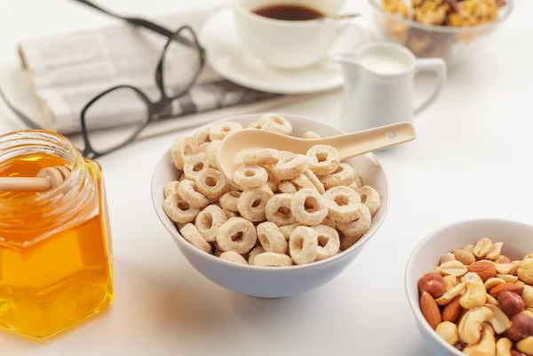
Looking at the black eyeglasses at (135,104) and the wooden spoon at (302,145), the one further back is the black eyeglasses.
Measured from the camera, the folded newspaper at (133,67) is 72.9cm away.
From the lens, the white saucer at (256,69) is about 72.5cm away.
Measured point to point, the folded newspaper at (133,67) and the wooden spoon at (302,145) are 21.3cm apart.
